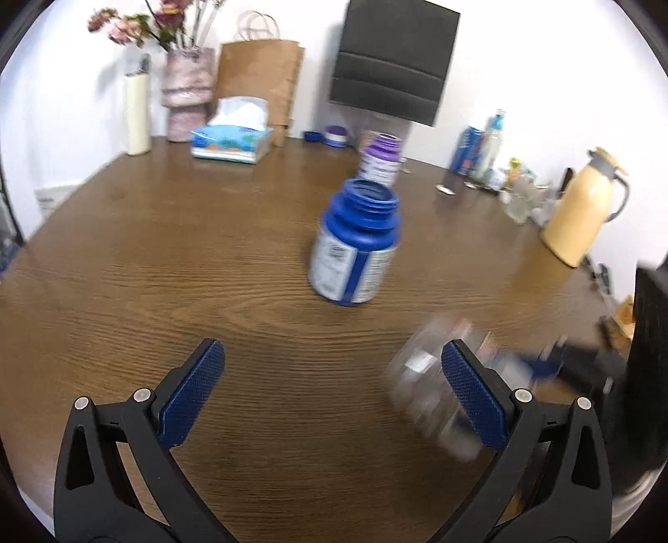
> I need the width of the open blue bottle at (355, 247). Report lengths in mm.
60 millimetres.
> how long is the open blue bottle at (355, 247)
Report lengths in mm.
106 millimetres.
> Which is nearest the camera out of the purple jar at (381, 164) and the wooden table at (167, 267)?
The wooden table.
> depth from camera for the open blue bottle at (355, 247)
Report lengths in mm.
186 millimetres.
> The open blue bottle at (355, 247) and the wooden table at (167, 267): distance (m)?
0.183 metres.
